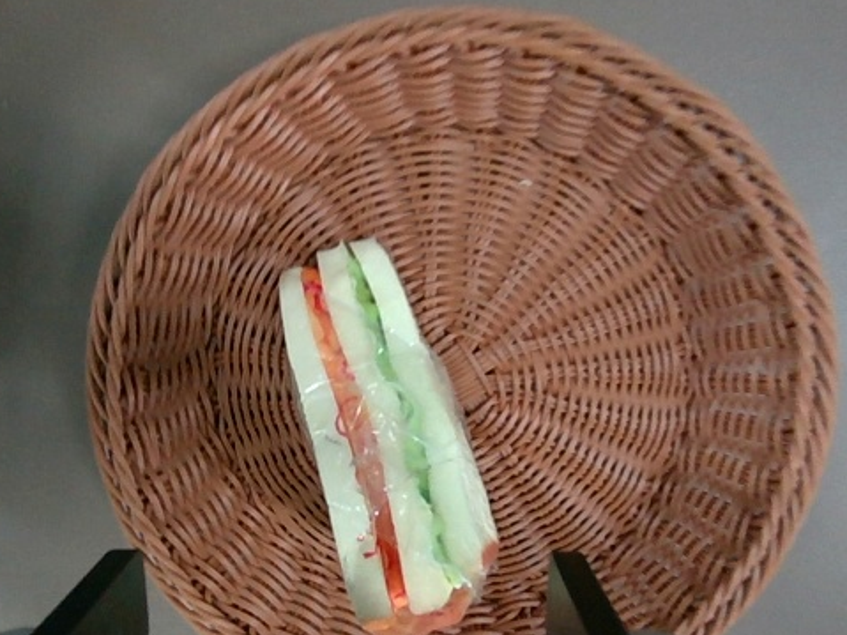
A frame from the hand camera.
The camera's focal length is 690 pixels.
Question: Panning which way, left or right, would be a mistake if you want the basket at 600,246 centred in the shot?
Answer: Left

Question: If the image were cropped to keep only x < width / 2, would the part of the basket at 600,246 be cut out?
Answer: Yes

